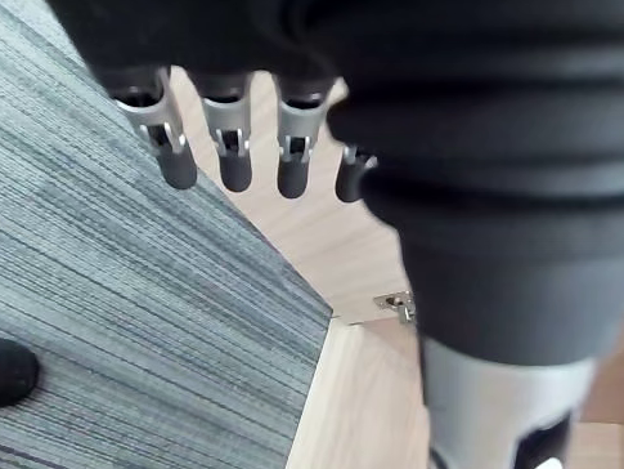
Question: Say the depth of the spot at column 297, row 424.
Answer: 53.3 cm

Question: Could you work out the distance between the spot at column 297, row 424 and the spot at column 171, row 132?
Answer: 49.8 cm

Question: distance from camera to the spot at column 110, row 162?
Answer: 47.6 cm

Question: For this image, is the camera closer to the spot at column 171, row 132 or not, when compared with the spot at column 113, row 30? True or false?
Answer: false

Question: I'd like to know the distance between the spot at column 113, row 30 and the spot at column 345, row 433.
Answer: 52.9 cm

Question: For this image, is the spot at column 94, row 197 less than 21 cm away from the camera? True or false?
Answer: false

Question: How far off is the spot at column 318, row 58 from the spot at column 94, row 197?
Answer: 47.0 cm

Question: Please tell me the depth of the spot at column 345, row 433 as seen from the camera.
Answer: 49.8 cm

